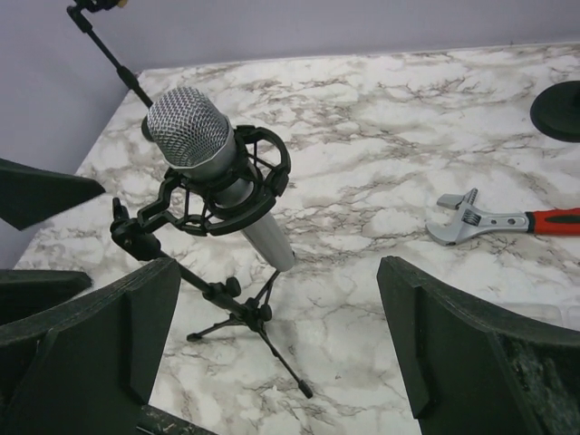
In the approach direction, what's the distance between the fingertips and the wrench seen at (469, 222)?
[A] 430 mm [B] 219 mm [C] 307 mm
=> B
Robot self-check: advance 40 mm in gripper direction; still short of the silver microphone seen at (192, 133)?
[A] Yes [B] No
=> A
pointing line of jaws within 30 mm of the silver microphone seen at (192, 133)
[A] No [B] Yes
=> A
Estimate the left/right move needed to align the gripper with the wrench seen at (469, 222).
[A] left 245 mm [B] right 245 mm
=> B
